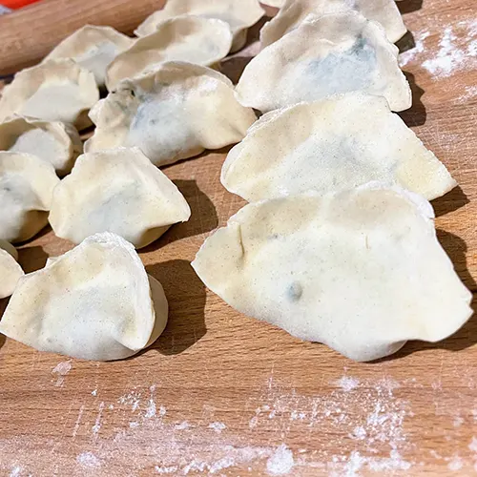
est. length of the raw dough at <339, 270> (m): 0.090
